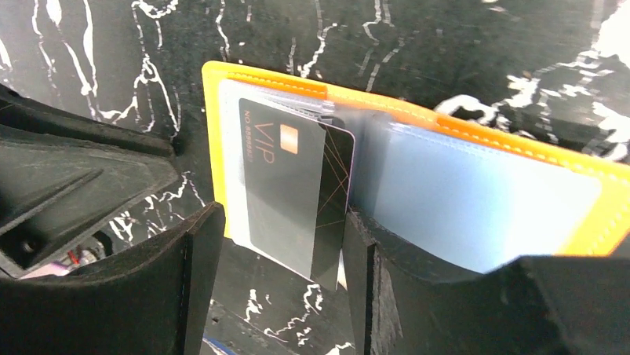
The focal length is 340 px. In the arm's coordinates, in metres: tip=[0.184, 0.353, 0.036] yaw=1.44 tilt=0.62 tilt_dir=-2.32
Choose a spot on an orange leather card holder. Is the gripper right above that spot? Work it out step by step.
Orange leather card holder: pixel (217, 120)
Going straight down, the gripper lands at: (287, 202)
Gap right in the image ≈ -0.041 m
Gap up in the image ≈ 0.030 m
Image right, in the arm's axes = (cos(yaw), sin(yaw)) = (cos(1.44), sin(1.44)) = (0.130, 0.991)
Image up, in the arm's axes = (-sin(yaw), cos(yaw)) = (-0.991, 0.130)
Move = gap right * image right + gap up * image up = -0.041 * (0.130, 0.991) + 0.030 * (-0.991, 0.130) = (-0.035, -0.037) m
Target = tip + move = (0.184, 0.353) + (-0.035, -0.037) = (0.149, 0.316) m
Distance to move = sqrt((-0.035)^2 + (-0.037)^2) = 0.051 m
Lined up (within 0.02 m)? 0.051 >= 0.02, so no
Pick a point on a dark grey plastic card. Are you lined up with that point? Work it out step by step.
Dark grey plastic card: pixel (293, 190)
Going straight down, the gripper lands at: (287, 202)
Gap right in the image ≈ 0.004 m
Gap up in the image ≈ 0.009 m
Image right, in the arm's axes = (cos(yaw), sin(yaw)) = (cos(1.44), sin(1.44)) = (0.130, 0.991)
Image up, in the arm's axes = (-sin(yaw), cos(yaw)) = (-0.991, 0.130)
Move = gap right * image right + gap up * image up = 0.004 * (0.130, 0.991) + 0.009 * (-0.991, 0.130) = (-0.008, 0.005) m
Target = tip + move = (0.184, 0.353) + (-0.008, 0.005) = (0.176, 0.358) m
Distance to move = sqrt((-0.008)^2 + 0.005^2) = 0.009 m
Lined up (within 0.02 m)? 0.009 < 0.02, so yes
